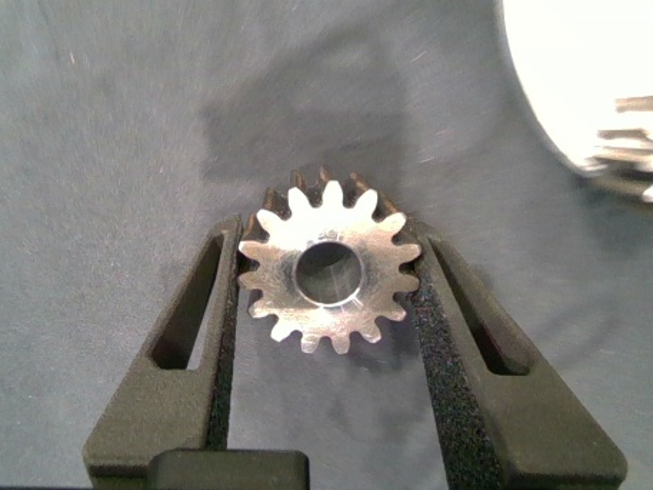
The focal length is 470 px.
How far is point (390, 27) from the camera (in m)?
0.138
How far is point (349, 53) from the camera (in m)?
0.140
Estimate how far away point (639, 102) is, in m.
0.122
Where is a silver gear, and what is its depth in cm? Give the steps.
Pixel: (329, 277)
Edges: (301, 330), (364, 183)
Size in the image = sqrt((364 - 301)**2 + (330 - 183)**2) = 160 px
Actual size ~ 3.8 cm
Distance from the camera = focal length * actual size / size in the image = 470 * 3.8 / 160 = 11.2 cm
